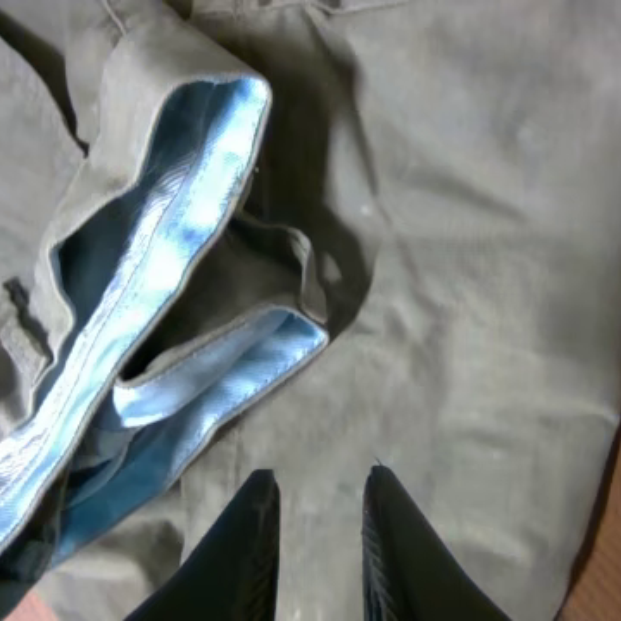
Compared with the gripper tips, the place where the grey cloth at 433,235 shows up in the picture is higher.
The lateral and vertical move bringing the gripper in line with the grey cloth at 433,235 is 0.033 m to the right and 0.021 m up.
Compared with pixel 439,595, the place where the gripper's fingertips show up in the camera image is higher.
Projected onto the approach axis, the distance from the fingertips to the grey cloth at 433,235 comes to 0.089 m.
